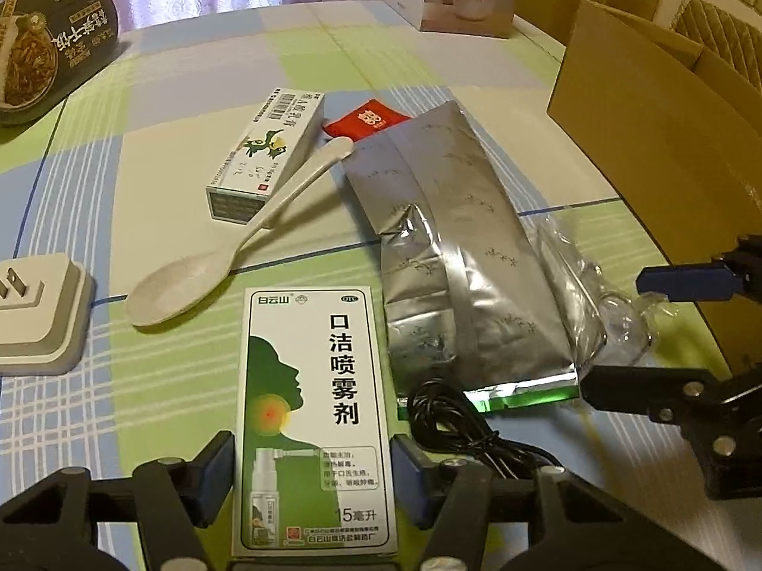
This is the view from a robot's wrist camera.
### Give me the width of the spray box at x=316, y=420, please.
About 50 mm, judging by the image.

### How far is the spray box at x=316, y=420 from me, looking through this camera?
151 mm, roughly.

